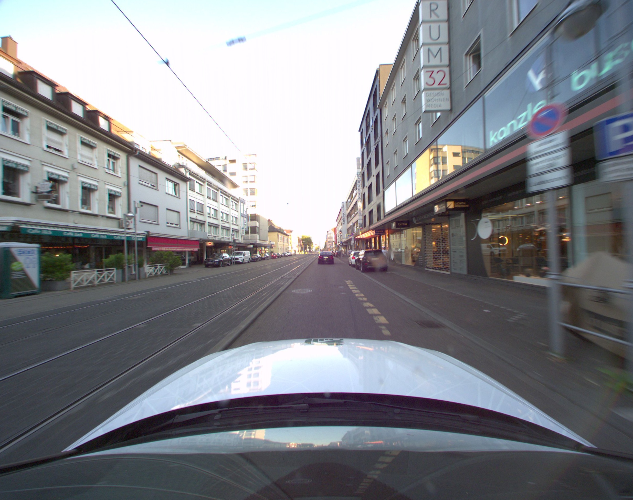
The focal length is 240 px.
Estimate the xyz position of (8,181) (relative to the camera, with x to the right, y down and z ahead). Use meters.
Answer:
(-17.11, -3.62, 12.99)

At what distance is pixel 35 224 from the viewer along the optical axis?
12214 millimetres

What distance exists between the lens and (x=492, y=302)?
20.4ft

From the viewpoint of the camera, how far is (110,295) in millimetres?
9974

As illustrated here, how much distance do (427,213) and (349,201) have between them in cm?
4481

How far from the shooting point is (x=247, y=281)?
12.3 meters

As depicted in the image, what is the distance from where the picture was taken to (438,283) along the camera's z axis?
32.1ft

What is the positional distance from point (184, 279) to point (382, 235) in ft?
66.0

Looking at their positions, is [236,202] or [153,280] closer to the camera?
[153,280]

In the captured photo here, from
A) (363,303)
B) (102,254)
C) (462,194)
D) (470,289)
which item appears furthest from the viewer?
(102,254)

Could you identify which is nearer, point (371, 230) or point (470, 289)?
point (470, 289)

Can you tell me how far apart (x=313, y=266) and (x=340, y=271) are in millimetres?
6578

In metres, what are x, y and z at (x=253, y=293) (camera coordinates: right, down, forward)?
(-2.40, 1.57, 8.41)

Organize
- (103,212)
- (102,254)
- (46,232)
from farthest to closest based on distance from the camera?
1. (102,254)
2. (103,212)
3. (46,232)

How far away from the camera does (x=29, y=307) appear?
8.13 metres

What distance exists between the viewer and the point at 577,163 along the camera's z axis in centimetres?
606

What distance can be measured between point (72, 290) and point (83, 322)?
32.7 feet

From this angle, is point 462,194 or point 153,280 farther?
point 153,280

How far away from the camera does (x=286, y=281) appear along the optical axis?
38.3ft

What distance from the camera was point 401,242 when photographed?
65.8 feet

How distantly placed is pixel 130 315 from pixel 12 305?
7.37 metres

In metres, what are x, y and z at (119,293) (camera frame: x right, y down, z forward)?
(-8.75, 1.92, 10.29)

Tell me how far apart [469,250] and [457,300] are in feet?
16.9
